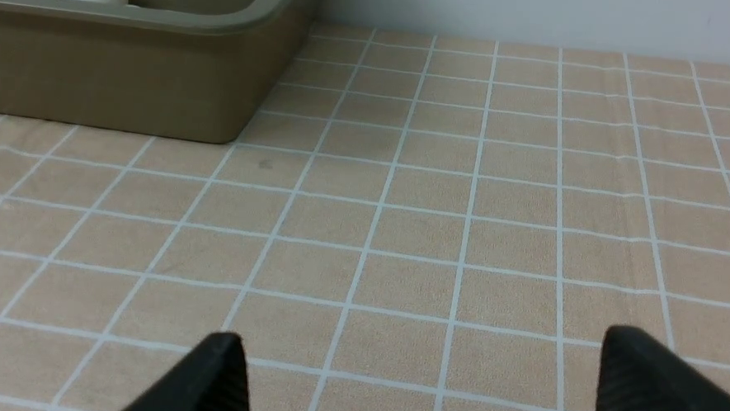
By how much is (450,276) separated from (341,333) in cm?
6.4

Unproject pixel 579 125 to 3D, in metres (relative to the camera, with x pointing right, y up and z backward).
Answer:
(0.139, 0.052, -0.478)

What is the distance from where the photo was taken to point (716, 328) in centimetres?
33.2

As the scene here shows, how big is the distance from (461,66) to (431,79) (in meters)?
0.033

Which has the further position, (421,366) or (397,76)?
(397,76)

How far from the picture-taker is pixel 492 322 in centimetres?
33.4

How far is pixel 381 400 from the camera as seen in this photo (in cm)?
29.9

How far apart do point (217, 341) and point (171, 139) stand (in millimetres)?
359

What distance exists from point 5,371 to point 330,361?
13.0cm

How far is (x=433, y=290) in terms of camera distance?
1.149 ft

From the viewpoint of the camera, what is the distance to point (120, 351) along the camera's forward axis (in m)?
0.319

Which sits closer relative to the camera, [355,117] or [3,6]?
[3,6]

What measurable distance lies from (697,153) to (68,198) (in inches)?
14.40

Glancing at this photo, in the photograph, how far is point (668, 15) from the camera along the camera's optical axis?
1.792 ft

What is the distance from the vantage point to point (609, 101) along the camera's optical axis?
19.97 inches

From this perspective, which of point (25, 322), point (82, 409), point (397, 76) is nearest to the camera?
point (82, 409)

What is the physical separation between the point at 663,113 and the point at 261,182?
27.3 cm

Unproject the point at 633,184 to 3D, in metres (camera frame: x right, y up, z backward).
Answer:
(0.154, 0.012, -0.425)

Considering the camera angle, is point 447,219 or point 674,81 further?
point 674,81

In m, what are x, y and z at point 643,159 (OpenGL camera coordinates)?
(0.169, 0.028, -0.447)

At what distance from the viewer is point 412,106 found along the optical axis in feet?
1.623

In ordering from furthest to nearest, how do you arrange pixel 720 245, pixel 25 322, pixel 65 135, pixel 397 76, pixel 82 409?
pixel 397 76 → pixel 65 135 → pixel 720 245 → pixel 25 322 → pixel 82 409

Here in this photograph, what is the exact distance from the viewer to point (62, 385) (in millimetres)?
305
